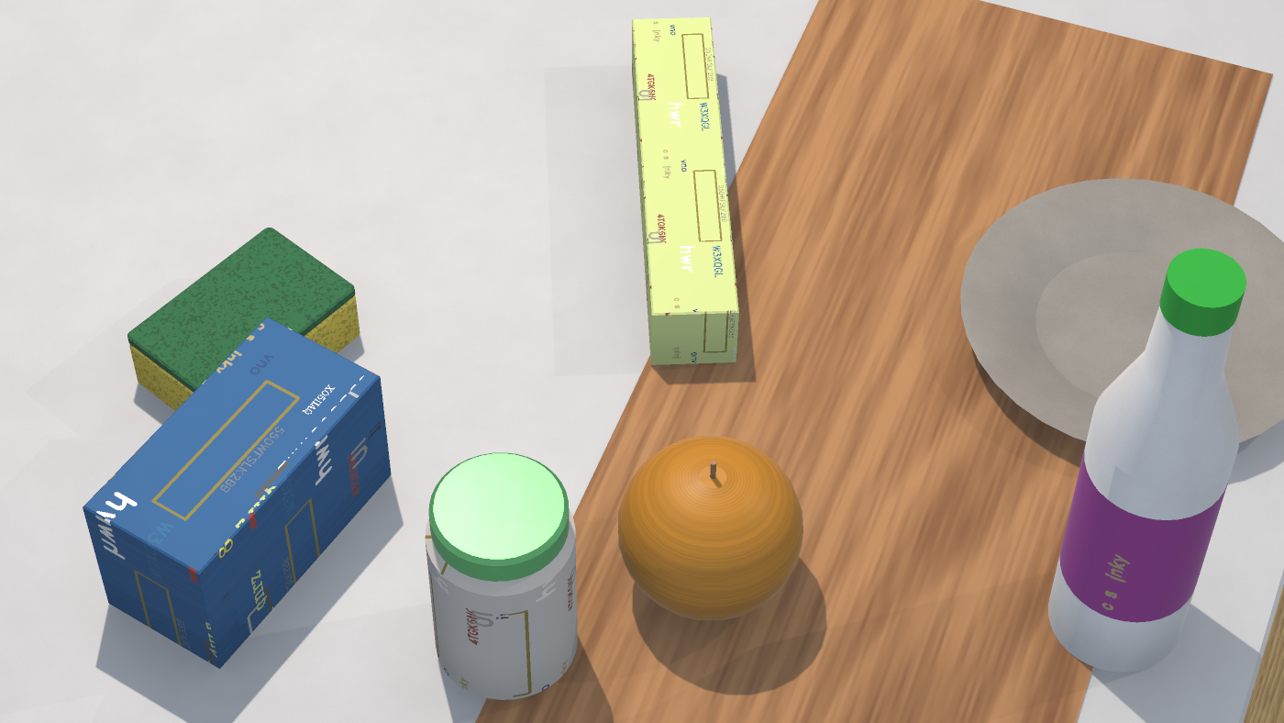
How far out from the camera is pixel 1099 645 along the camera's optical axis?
1.125 m

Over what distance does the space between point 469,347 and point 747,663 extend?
0.734ft

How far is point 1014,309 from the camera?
125.8cm

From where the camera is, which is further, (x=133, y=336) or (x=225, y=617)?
(x=133, y=336)

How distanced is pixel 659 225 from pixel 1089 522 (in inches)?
11.17

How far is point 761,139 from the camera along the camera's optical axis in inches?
52.83

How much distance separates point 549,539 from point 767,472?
0.384 feet

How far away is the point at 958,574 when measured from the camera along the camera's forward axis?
1169 millimetres

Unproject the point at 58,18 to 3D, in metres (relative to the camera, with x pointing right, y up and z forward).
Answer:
(-0.317, 0.186, 1.397)

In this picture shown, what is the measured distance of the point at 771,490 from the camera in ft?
3.651

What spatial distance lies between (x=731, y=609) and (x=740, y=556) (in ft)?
0.098

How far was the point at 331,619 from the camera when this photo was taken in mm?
1152

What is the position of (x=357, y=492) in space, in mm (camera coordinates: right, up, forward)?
(-131, -60, 1178)

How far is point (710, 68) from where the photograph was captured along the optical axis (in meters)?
1.320

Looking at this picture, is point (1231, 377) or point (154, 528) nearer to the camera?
point (154, 528)

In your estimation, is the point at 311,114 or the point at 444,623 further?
the point at 311,114

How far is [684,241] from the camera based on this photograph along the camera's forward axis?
1.244 meters
